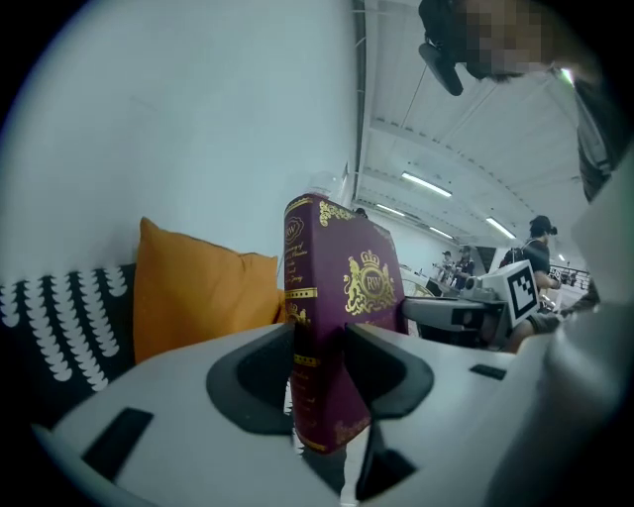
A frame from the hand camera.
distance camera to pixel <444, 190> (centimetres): 240.6
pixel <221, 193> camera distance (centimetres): 45.2
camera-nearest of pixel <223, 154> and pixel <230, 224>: pixel <223, 154>
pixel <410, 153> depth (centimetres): 226.9
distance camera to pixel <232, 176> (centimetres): 46.5
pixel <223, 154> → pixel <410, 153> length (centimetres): 318.5
